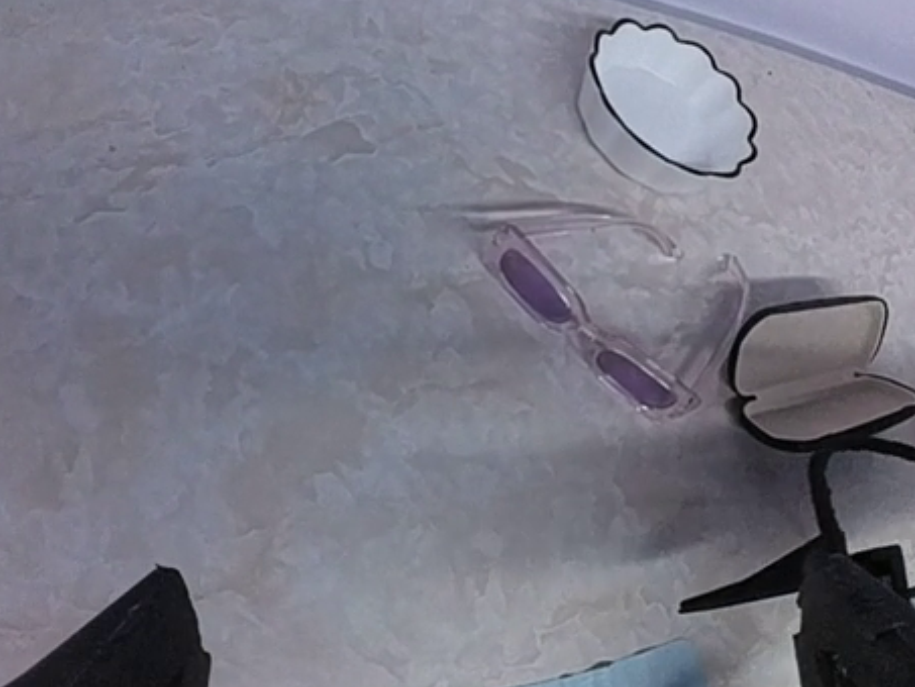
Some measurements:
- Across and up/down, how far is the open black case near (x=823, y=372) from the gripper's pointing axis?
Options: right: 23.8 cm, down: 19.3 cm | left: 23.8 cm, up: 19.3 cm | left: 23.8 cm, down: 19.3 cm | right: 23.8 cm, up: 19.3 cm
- right: 23.8 cm, down: 19.3 cm
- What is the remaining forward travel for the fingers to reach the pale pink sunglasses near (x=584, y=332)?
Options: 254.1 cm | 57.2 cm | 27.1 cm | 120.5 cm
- 27.1 cm
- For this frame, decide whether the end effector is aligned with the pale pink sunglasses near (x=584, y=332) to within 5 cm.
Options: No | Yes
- No
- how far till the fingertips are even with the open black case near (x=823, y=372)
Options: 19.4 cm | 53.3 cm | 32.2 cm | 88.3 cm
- 32.2 cm
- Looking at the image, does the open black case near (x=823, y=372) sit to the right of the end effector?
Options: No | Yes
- Yes
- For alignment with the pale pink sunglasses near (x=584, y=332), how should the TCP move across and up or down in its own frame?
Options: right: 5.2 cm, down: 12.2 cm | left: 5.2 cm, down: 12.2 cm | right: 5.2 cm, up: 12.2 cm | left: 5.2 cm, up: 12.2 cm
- right: 5.2 cm, down: 12.2 cm
